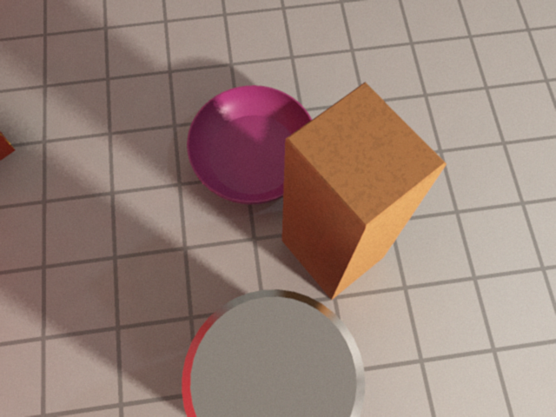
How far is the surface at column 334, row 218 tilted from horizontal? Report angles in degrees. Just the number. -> 90
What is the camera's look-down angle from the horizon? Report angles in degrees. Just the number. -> 70
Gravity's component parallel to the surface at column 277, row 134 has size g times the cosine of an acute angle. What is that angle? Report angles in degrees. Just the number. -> 90
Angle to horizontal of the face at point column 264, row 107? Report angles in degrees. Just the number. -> 42
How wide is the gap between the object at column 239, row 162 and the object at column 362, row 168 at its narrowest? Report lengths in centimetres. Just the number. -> 1.7
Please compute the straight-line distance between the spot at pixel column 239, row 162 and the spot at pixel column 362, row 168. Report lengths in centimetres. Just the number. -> 16.4
